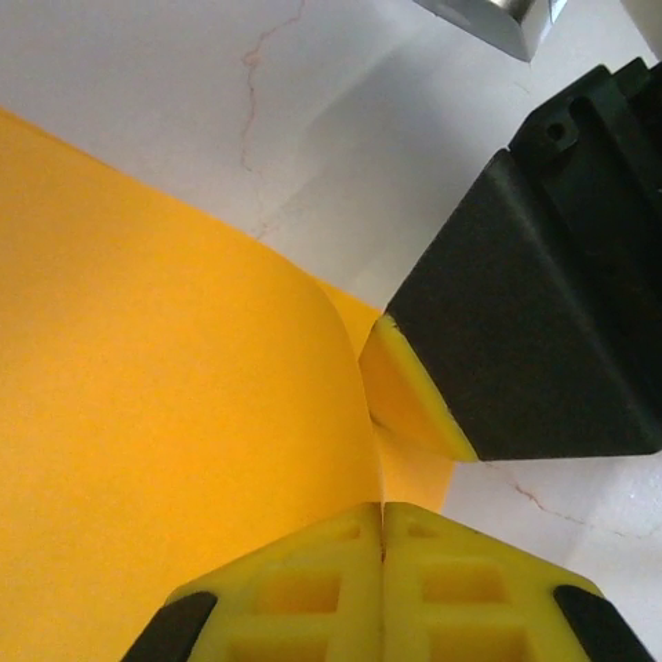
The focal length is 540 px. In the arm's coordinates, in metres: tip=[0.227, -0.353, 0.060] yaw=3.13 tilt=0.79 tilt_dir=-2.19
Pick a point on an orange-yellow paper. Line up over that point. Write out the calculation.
Orange-yellow paper: at (149, 406)
Where the gripper would land: (295, 502)
Error right in the picture ~ -0.034 m
Error up in the picture ~ 0.024 m
Picture right, in the arm's axes = (cos(yaw), sin(yaw)) = (cos(3.13), sin(3.13)) = (-1.000, 0.012)
Picture up, in the arm's axes = (-sin(yaw), cos(yaw)) = (-0.012, -1.000)
Move = error right * picture right + error up * picture up = -0.034 * (-1.000, 0.012) + 0.024 * (-0.012, -1.000) = (0.034, -0.024) m
New position = tip + move = (0.227, -0.353) + (0.034, -0.024) = (0.261, -0.377) m
Length of the move = sqrt(0.034**2 + (-0.024)**2) = 0.042 m
Already lined up (within 0.02 m)? 0.042 >= 0.02, so no
